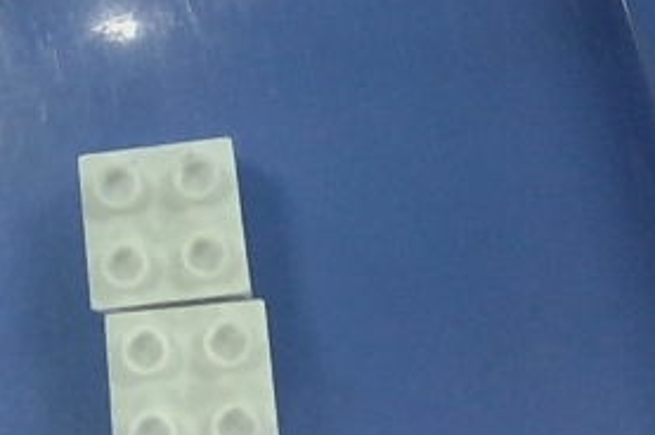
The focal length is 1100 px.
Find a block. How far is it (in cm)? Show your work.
Location: (187, 367)
Endpoints: (113, 397), (273, 383)
Size in pixels = sqrt((273 - 113)**2 + (397 - 383)**2) = 161 px
True size ~ 3.1 cm
Distance from the camera = focal length * true size / size in pixels = 1100 * 3.1 / 161 = 21.2 cm
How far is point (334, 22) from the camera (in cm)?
24.9
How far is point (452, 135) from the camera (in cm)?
24.1
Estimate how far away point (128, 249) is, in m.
0.219
